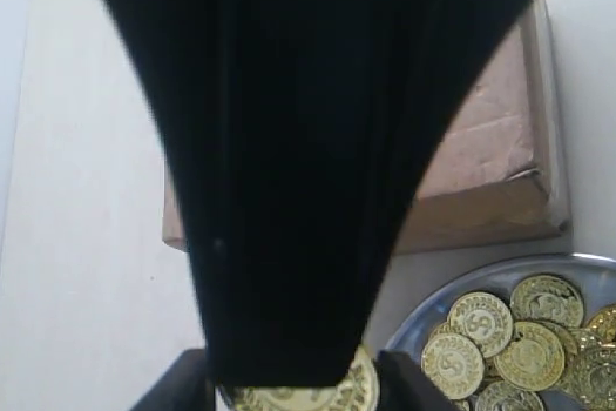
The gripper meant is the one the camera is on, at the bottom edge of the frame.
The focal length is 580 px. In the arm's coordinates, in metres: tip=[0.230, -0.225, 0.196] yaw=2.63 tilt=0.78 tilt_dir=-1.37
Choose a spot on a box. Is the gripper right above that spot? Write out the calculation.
Box: pixel (494, 182)
Where the gripper would land: (303, 391)
Error right in the picture ≈ 0.014 m
Error up in the picture ≈ 0.073 m
Picture right, in the arm's axes = (cos(yaw), sin(yaw)) = (cos(2.63), sin(2.63)) = (-0.872, 0.490)
Picture up, in the arm's axes = (-sin(yaw), cos(yaw)) = (-0.490, -0.872)
Move = error right × picture right + error up × picture up = 0.014 × (-0.872, 0.490) + 0.073 × (-0.490, -0.872) = (-0.048, -0.057) m
New position = tip + move = (0.230, -0.225) + (-0.048, -0.057) = (0.182, -0.282) m
Distance to move = √((-0.048)² + (-0.057)²) = 0.075 m
Lined up (within 0.02 m)? 0.075 ≥ 0.02, so no
